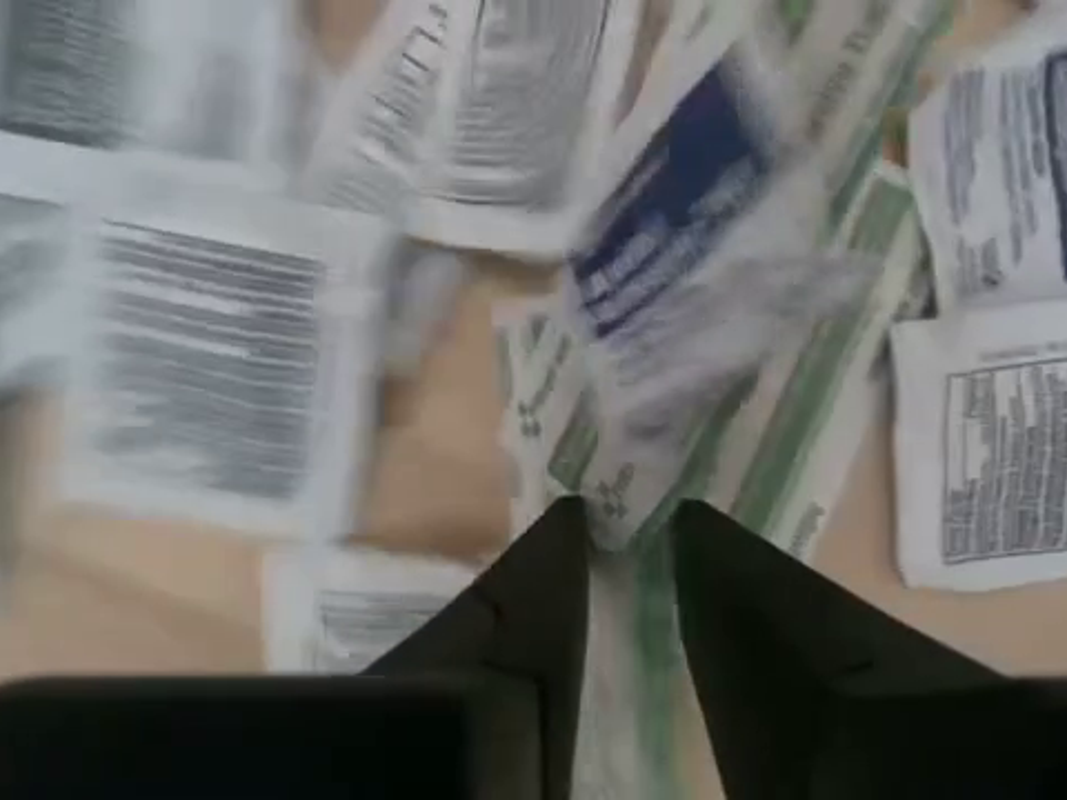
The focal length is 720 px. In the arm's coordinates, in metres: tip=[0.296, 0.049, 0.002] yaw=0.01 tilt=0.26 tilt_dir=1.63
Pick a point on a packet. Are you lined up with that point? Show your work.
Packet: at (1063, 158)
Where the gripper would land: (627, 504)
Offset right in the image ≈ 0.071 m
Offset up in the image ≈ 0.057 m
Image right, in the arm's axes = (cos(yaw), sin(yaw)) = (cos(0.01), sin(0.01)) = (1.000, 0.010)
Image up, in the arm's axes = (-sin(yaw), cos(yaw)) = (-0.010, 1.000)
Move = offset right * image right + offset up * image up = 0.071 * (1.000, 0.010) + 0.057 * (-0.010, 1.000) = (0.070, 0.058) m
New position = tip + move = (0.296, 0.049) + (0.070, 0.058) = (0.366, 0.107) m
Length of the move = sqrt(0.070^2 + 0.058^2) = 0.091 m
Lined up (within 0.02 m)? 0.091 >= 0.02, so no
